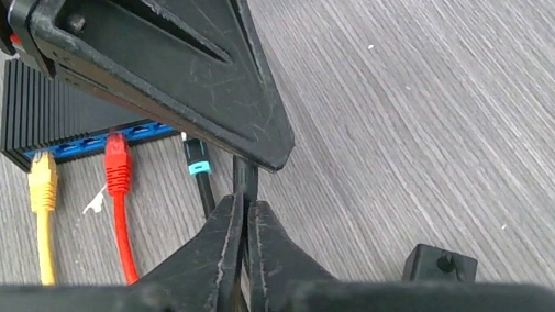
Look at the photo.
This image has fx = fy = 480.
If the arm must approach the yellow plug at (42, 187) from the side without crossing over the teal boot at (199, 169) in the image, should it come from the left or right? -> left
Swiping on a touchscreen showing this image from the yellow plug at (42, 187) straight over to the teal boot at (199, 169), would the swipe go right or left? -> right
